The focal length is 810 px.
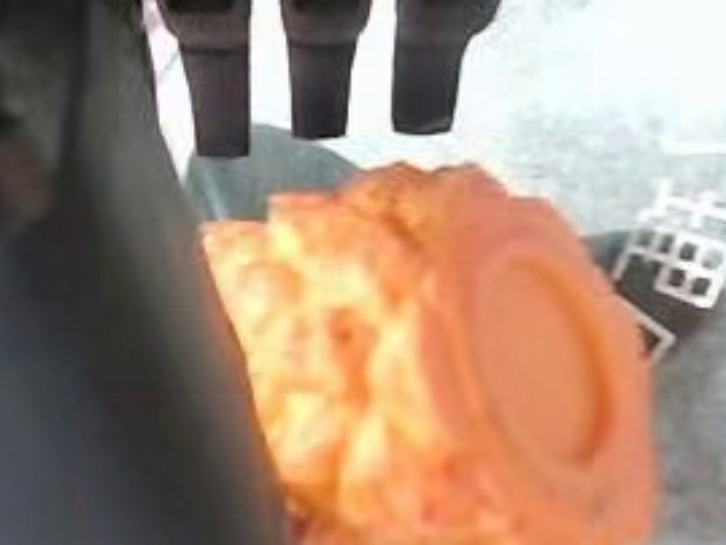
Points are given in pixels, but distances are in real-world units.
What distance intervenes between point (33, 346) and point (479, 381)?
0.09 meters

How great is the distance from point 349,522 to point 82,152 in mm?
88

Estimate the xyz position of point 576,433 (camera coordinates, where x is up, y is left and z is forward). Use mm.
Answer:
(-27, -36, 152)

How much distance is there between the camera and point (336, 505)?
127 millimetres

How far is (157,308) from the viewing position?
0.07 meters

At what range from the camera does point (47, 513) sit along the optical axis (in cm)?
6.5

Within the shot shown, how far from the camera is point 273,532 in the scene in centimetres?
9.0

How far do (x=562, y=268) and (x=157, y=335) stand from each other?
0.364 feet

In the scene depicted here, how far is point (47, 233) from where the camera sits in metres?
0.05

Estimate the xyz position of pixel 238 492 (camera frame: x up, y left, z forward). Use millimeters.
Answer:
(-21, 13, 81)

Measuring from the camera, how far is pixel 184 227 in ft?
0.23

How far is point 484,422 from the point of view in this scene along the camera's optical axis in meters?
0.13

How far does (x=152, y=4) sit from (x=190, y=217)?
60mm

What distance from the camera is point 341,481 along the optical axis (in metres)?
0.13

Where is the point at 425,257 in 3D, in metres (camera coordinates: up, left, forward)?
(0.003, -0.010, 0.135)

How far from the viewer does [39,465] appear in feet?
0.20
